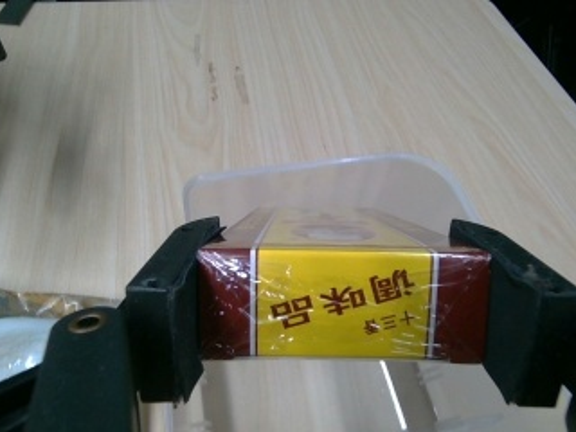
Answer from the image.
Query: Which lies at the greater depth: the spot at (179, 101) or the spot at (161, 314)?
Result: spot at (179, 101)
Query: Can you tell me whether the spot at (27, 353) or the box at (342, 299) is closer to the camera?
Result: box at (342, 299)
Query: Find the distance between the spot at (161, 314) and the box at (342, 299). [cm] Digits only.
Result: 3.3
